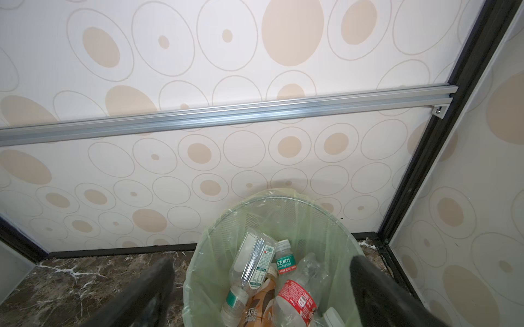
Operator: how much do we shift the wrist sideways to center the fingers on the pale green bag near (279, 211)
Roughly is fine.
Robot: Should be 39 millimeters to the right.
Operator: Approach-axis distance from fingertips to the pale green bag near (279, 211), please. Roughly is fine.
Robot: Still 229 millimeters.
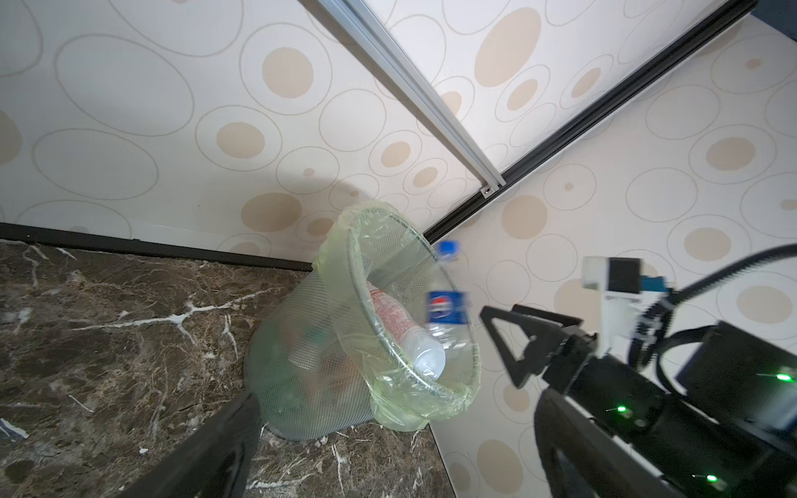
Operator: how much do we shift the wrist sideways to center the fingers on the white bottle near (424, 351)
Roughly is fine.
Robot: Should be 33 millimeters to the right.
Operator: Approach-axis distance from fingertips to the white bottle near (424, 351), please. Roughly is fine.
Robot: Still 152 millimeters.
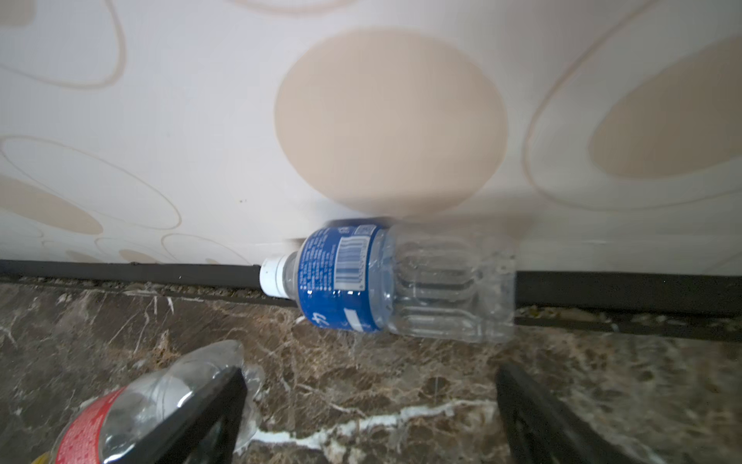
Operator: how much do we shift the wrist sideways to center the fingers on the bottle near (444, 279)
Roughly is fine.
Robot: Should be 39 millimeters to the right.
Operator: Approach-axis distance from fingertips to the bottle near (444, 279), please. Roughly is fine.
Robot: Still 44 millimeters.
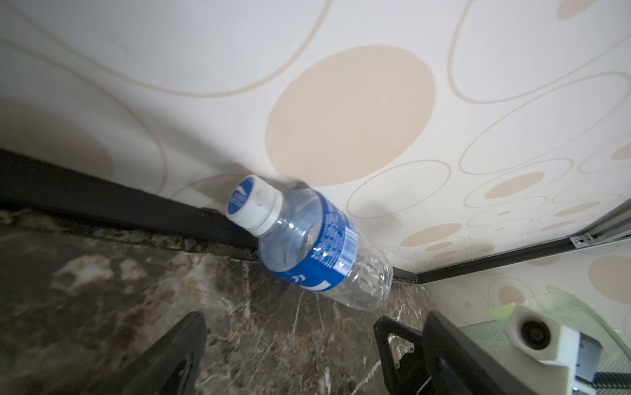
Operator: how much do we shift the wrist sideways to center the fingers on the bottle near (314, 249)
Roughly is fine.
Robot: Should be 2 millimeters to the right.
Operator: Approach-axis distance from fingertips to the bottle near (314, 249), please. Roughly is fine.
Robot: Still 48 millimeters.
